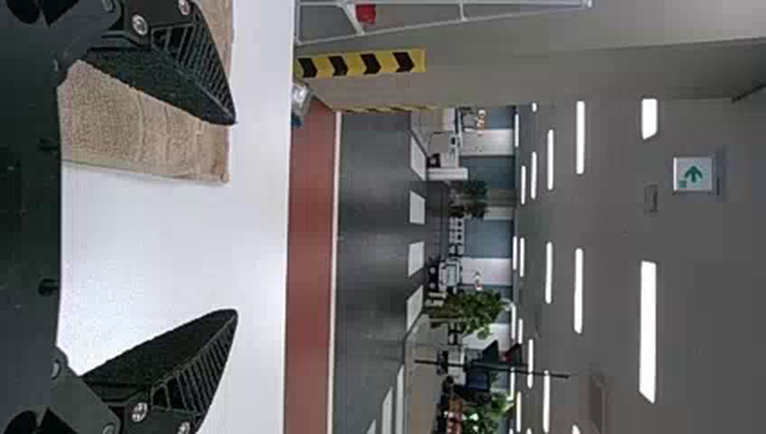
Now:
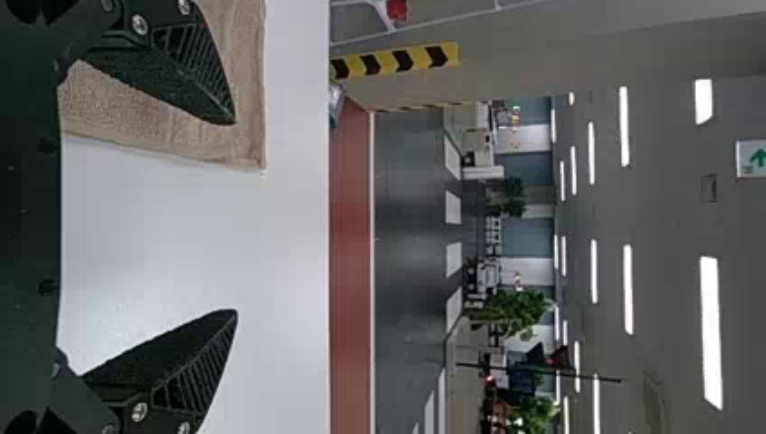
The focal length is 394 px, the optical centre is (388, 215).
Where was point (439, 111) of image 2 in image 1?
[407, 113]
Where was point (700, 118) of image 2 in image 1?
[646, 133]
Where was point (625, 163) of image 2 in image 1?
[580, 171]
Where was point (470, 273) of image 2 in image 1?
[431, 273]
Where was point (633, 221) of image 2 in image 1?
[585, 226]
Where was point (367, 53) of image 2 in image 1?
[336, 54]
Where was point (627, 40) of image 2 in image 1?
[581, 59]
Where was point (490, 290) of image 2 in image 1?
[450, 289]
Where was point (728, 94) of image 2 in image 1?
[671, 113]
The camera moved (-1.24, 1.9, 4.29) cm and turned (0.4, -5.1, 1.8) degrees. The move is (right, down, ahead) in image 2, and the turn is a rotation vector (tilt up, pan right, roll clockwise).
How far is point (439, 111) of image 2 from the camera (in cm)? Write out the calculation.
In image 1: (407, 113)
Lens distortion: small
Corrected for the turn = (407, 113) rotated by (-0.4, 5.1, -1.8) degrees = (439, 114)
Shift in y = 114 - 111 = 3 px, too small to triangulate
Depth by eye ~ 635.6 cm
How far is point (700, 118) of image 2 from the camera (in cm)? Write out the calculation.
In image 1: (646, 133)
Lens distortion: small
Corrected for the turn = (646, 133) rotated by (-0.4, 5.1, -1.8) degrees = (696, 121)
Shift in x = 696 - 700 = -4 px, too small to triangulate
Depth by eye ~ 340.8 cm
